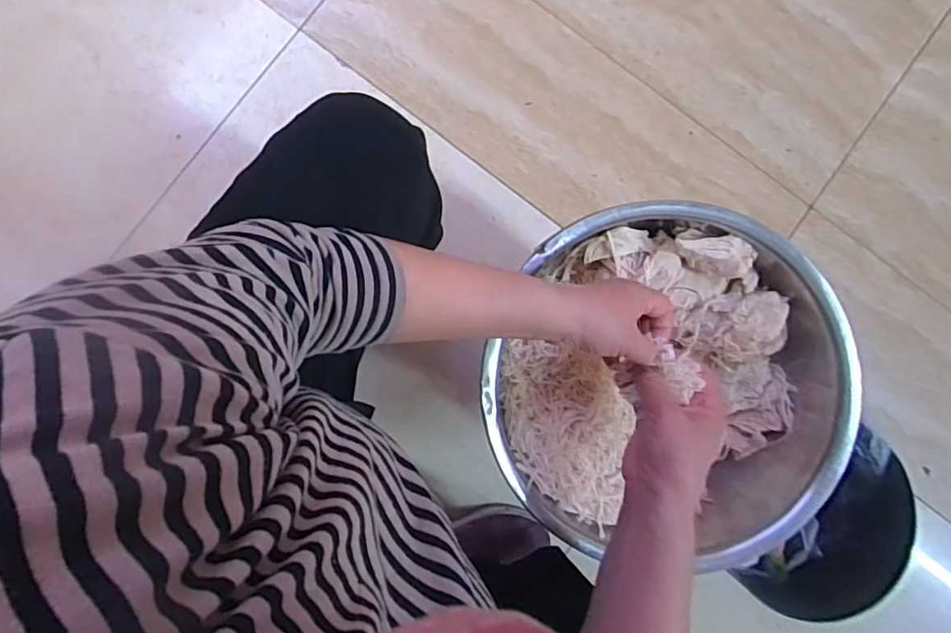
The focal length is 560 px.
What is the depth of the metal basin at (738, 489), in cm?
54.9
